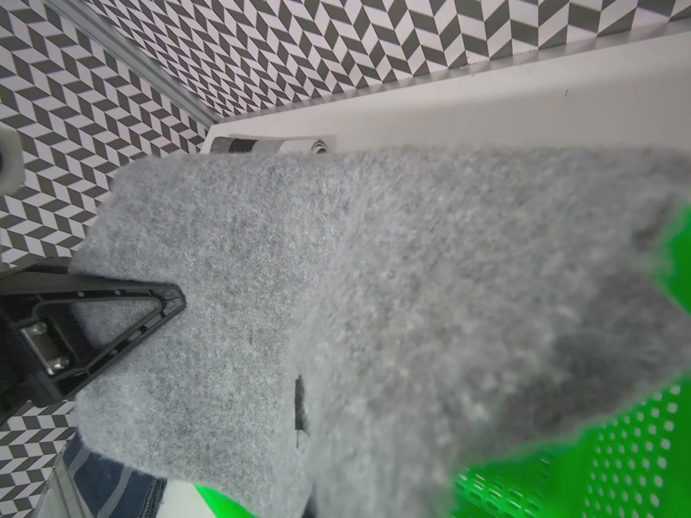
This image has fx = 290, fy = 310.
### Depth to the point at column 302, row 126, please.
0.465 m.

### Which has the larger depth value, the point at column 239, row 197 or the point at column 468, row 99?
The point at column 468, row 99.

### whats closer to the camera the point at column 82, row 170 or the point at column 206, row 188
The point at column 206, row 188.

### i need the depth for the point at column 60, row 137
0.506 m.

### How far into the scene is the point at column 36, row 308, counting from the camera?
0.158 m.

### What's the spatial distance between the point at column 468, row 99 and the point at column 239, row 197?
0.282 m.

